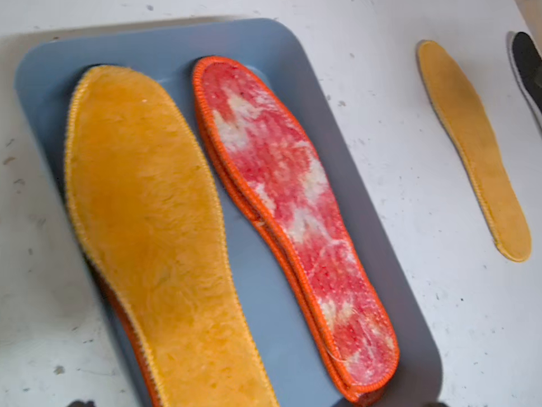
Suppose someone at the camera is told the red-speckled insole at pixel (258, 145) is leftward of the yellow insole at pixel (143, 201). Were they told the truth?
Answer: no
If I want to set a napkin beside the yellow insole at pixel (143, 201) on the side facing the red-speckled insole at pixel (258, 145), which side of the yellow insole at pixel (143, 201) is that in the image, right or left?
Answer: right
